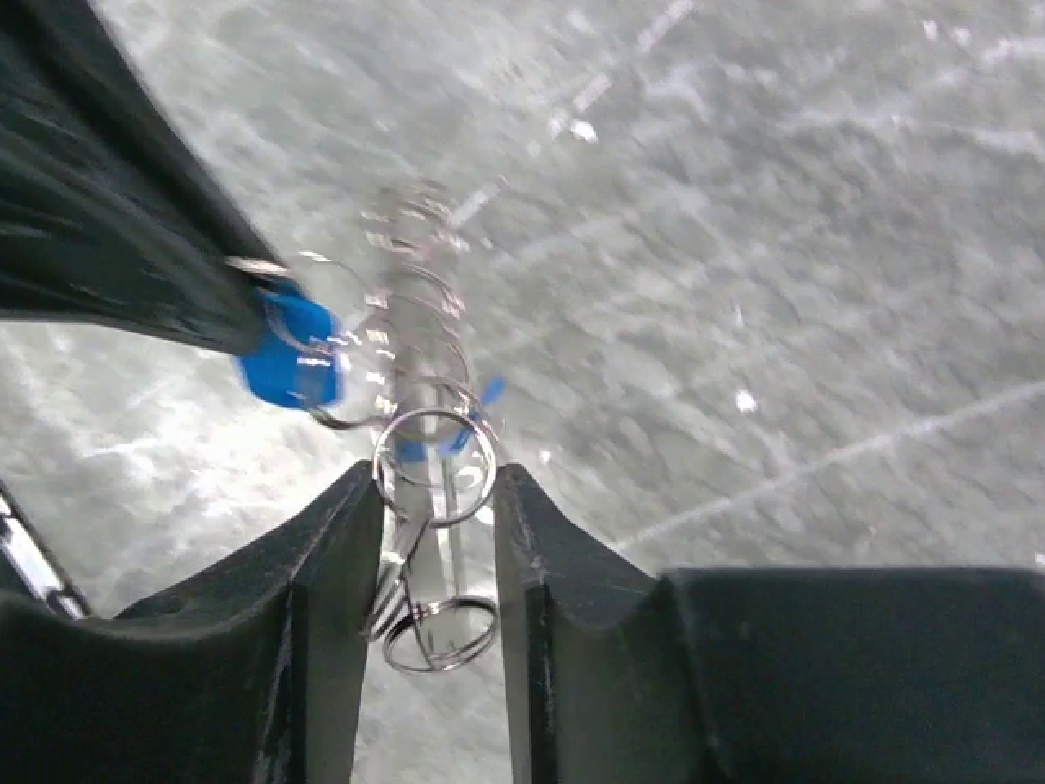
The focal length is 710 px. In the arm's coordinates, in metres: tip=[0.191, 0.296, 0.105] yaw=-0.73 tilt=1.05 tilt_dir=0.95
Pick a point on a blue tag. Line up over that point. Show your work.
Blue tag: at (293, 384)
Going straight down, the gripper lands at: (503, 490)
Gap right in the image ≈ -0.028 m
Gap up in the image ≈ 0.019 m
Image right, in the arm's axes = (cos(yaw), sin(yaw)) = (cos(-0.73), sin(-0.73)) = (0.745, -0.667)
Image up, in the arm's axes = (-sin(yaw), cos(yaw)) = (0.667, 0.745)
Move = gap right × image right + gap up × image up = -0.028 × (0.745, -0.667) + 0.019 × (0.667, 0.745) = (-0.008, 0.033) m
Target = tip + move = (0.191, 0.296) + (-0.008, 0.033) = (0.183, 0.329) m
Length of the move = √((-0.008)² + 0.033²) = 0.034 m
Lined up before moving (within 0.02 m)? 0.034 ≥ 0.02, so no
